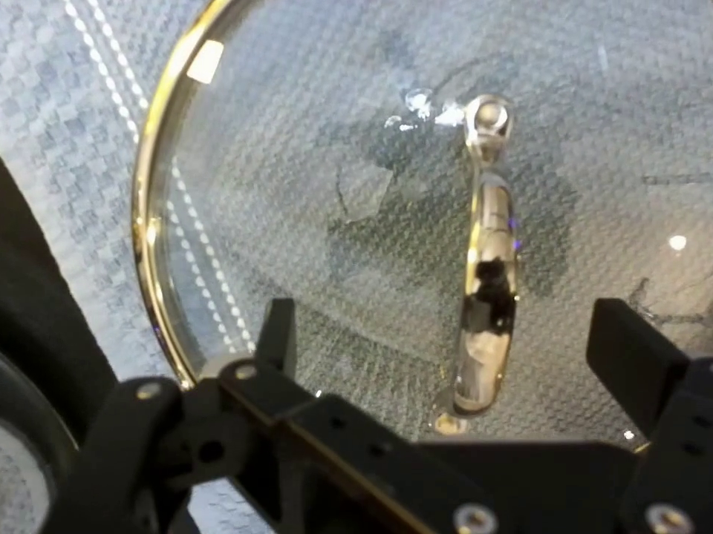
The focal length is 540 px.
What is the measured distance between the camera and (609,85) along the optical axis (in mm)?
194

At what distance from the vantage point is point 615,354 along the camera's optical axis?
0.486 ft

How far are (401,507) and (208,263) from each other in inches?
6.73

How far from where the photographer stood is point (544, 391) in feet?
0.76

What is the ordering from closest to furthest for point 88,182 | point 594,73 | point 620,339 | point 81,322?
1. point 620,339
2. point 594,73
3. point 88,182
4. point 81,322

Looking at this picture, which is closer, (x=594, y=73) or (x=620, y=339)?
(x=620, y=339)

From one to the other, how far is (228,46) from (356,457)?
0.17 metres

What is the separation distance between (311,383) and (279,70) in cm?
13.1

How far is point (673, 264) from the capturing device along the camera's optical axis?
212 millimetres

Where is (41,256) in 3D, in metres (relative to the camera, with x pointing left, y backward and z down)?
(0.136, -0.232, -0.005)

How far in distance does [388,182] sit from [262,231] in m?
0.06

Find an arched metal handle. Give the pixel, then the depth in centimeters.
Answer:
(492, 223), 15.0 centimeters

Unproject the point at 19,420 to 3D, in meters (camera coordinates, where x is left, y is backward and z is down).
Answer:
(0.155, -0.247, 0.071)

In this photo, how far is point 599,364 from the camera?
0.514 ft

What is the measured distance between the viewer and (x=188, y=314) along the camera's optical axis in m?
0.23

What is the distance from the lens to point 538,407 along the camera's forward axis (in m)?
0.23

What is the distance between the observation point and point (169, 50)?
0.657ft

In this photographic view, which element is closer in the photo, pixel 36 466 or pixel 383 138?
pixel 383 138
